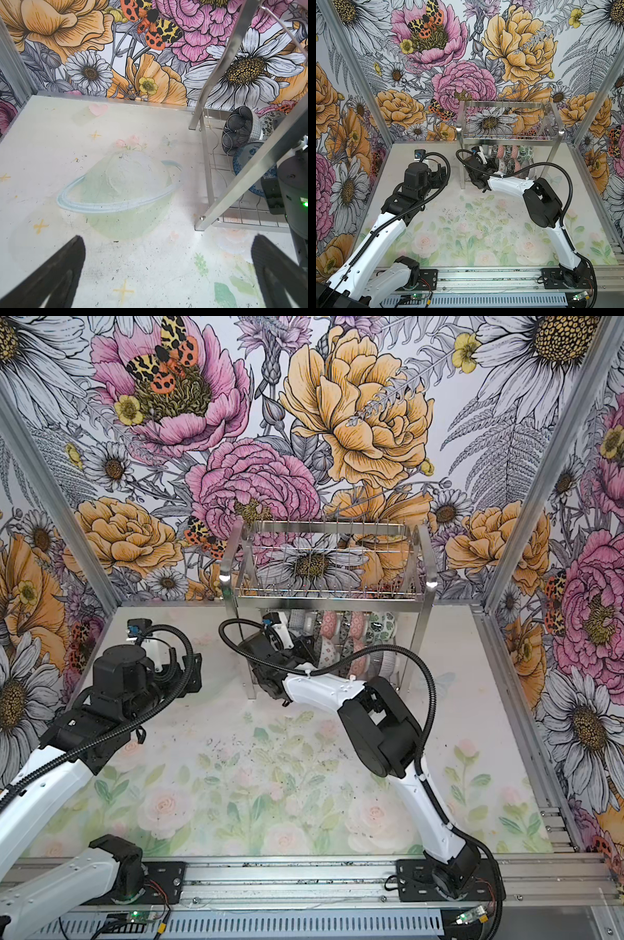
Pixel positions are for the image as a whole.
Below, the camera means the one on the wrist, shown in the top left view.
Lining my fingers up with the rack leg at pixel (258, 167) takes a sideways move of 9.4 centimeters right.
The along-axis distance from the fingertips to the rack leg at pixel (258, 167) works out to 9.0 centimeters.
